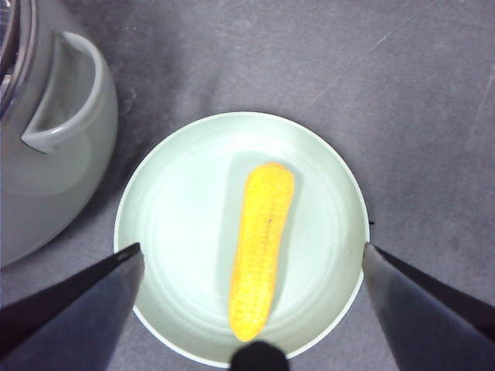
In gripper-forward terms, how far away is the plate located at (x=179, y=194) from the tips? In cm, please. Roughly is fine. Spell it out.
sixteen centimetres
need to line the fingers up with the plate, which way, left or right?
left
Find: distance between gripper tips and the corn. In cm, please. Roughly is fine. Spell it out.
twelve centimetres
